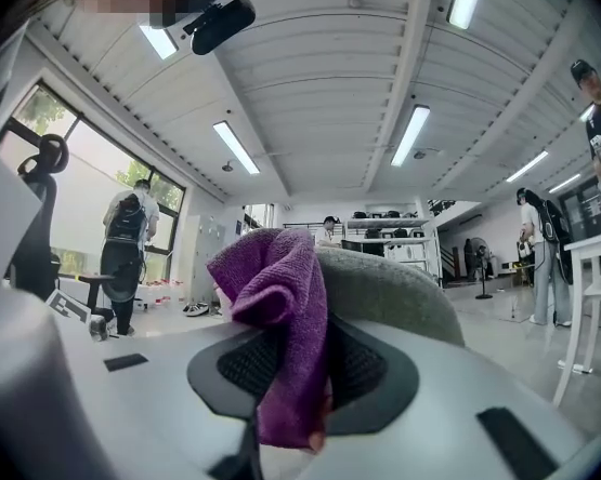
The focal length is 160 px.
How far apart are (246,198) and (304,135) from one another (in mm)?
2571

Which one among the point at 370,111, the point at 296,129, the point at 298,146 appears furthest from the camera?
the point at 298,146

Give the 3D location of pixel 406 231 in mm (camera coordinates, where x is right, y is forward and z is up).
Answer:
(2270, 3122, 159)

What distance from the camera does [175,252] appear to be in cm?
304.4

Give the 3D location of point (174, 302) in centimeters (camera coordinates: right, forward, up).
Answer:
(-222.7, 243.4, -111.9)

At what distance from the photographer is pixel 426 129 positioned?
189.7 cm

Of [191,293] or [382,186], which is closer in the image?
[191,293]

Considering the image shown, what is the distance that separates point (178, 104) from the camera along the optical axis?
5.195 feet

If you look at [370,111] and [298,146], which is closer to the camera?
[370,111]

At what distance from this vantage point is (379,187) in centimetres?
381.5

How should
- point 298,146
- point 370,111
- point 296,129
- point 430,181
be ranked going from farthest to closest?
point 430,181
point 298,146
point 296,129
point 370,111

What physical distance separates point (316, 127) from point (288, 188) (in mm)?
1895

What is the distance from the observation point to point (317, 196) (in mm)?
4096

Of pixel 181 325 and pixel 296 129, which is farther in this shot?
pixel 296 129

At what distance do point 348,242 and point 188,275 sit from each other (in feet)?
9.881

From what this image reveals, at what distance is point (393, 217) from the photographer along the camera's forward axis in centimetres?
321.7

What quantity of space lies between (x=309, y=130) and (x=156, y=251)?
3.655m

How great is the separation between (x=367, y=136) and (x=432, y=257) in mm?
2886

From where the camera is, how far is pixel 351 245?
90.68 inches

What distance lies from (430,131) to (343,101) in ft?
5.149

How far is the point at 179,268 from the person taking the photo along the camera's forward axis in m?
2.945

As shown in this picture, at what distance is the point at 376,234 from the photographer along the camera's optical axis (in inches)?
126.01

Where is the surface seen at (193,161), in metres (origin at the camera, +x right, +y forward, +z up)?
(-2.289, 2.926, 1.639)
